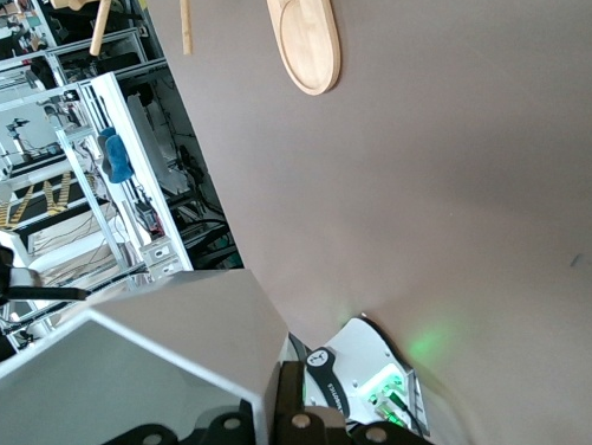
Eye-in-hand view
Prompt: What's the depth of the point at (x=255, y=69) in this frame (centimeters)?
Response: 82.5cm

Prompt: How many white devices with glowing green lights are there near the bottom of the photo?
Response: There is one white device with glowing green lights.

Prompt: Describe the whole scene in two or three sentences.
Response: A tilted view looks down on a mostly bare, brownish-grey surface, with a wooden piece at the top edge and a white device with lit green lights near the bottom. A large pale box-like shape and some dark hardware fill the lower left. Beyond the surface, on the left, are metal frames, cables and other equipment in a cluttered workspace.

Prompt: From the camera, how far is the point at (x=105, y=388) (centimeters)?
Response: 15.9cm

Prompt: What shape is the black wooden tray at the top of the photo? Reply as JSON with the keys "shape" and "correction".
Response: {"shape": "long with a rounded end", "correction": "The wooden tray is light tan, not black."}

Prompt: which one is more distant the point at (x=358, y=88) or the point at (x=15, y=392)
Response: the point at (x=358, y=88)

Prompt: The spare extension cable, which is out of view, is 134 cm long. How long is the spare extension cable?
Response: The spare extension cable is 134 cm long.

